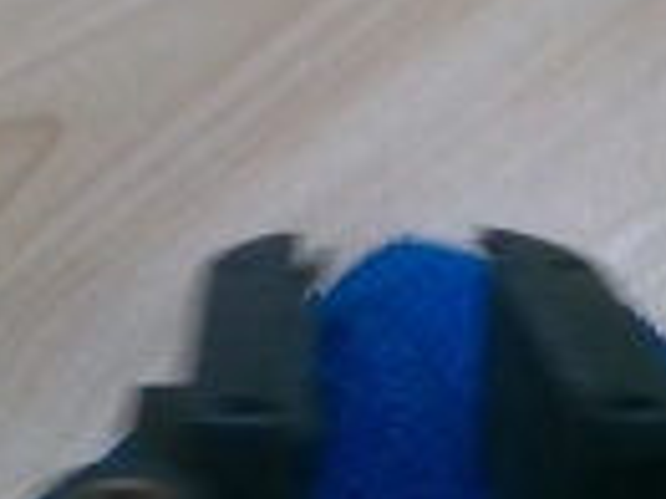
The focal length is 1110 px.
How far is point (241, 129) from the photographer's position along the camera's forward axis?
150mm

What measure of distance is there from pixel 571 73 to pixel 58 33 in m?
0.073

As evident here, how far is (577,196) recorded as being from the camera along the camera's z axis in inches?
5.89

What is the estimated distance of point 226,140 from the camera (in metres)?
0.149

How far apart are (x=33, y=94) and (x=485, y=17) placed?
0.065 meters

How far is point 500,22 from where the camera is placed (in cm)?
16.1

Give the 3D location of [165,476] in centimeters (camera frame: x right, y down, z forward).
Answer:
(-1.1, 1.5, 7.2)

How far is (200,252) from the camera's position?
0.141m

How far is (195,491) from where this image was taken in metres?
0.071

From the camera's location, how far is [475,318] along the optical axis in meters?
0.105

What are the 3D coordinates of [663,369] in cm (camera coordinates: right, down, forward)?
(2.4, 0.9, 8.3)

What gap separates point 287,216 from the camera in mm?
145

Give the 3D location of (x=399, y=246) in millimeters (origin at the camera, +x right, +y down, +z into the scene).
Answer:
(7, 0, 115)

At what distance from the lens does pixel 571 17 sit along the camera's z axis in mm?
162
